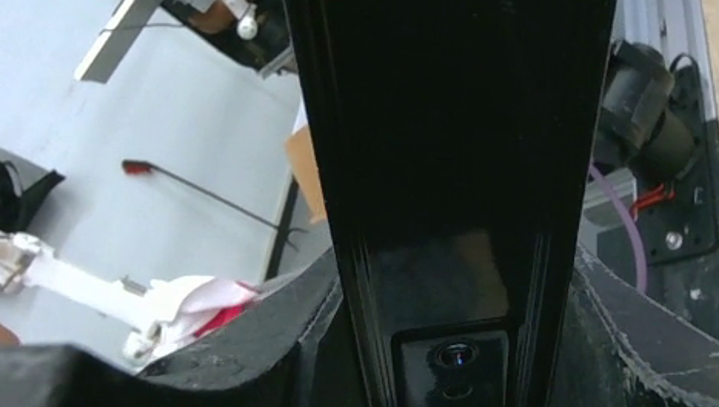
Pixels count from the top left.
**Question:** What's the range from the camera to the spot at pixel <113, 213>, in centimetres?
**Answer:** The depth is 267.0 centimetres.

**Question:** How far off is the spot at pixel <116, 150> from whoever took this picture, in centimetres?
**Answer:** It's roughly 274.6 centimetres from the lens.

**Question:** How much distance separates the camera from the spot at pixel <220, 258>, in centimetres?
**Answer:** 284.0 centimetres.

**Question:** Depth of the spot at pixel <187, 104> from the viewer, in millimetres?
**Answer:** It's 2971 millimetres away.

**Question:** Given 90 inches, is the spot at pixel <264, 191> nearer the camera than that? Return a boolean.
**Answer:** false

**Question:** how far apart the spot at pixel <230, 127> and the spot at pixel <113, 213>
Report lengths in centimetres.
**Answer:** Looks like 63.4 centimetres.

